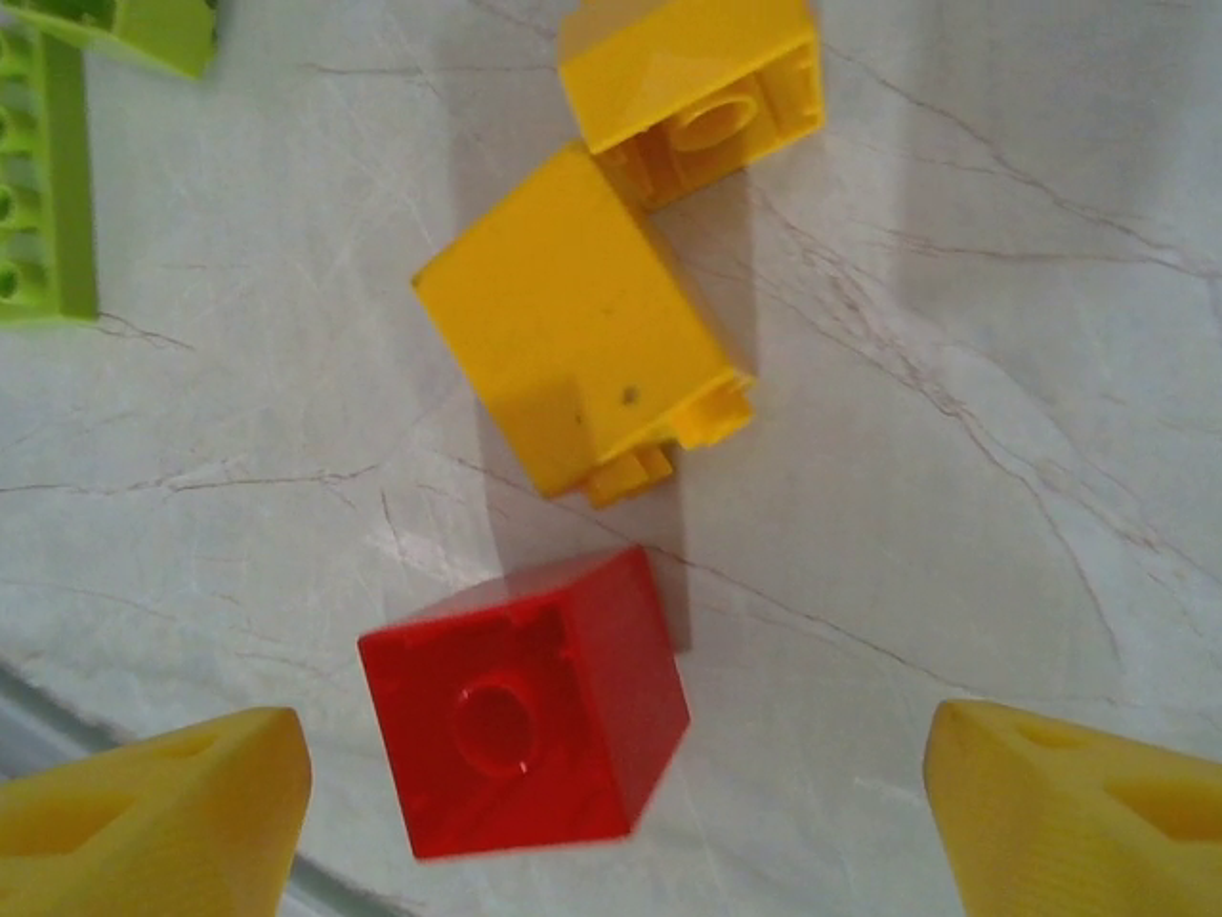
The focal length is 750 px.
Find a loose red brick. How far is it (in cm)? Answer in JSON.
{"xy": [526, 698], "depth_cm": 9.7}
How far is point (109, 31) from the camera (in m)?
0.134
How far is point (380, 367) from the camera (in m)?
0.147
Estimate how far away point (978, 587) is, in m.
0.116
